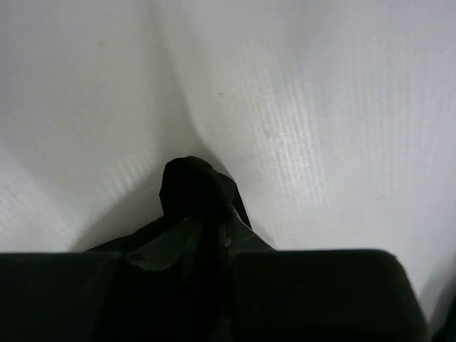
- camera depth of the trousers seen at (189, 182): 13.5 cm
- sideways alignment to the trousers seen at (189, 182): 1.4 cm to the left
